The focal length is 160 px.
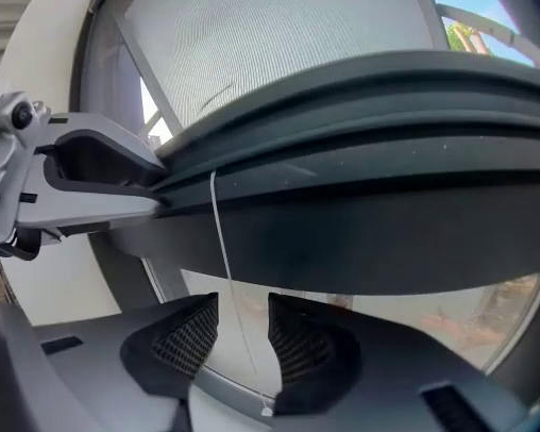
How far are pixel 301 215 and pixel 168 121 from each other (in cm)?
57.5

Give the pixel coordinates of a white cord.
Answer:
(218, 219)

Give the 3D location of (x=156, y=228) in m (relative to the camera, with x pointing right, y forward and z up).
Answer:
(-0.125, 0.152, -0.014)

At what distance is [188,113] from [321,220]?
55.2 cm

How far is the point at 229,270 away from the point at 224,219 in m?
0.045

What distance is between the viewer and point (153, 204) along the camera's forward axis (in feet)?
0.306

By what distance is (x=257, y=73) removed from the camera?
0.325 metres

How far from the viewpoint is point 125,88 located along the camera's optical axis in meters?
0.301

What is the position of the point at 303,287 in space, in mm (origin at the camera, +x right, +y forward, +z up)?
(24, 106, -49)

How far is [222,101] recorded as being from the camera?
0.385 meters

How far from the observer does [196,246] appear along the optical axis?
129 mm

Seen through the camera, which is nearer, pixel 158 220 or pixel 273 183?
pixel 273 183

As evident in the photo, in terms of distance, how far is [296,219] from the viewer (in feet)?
0.314

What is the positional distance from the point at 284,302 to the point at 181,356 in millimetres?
64

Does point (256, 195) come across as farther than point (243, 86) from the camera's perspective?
No

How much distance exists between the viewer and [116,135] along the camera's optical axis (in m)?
0.085

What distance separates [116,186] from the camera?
0.075m

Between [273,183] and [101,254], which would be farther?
[101,254]
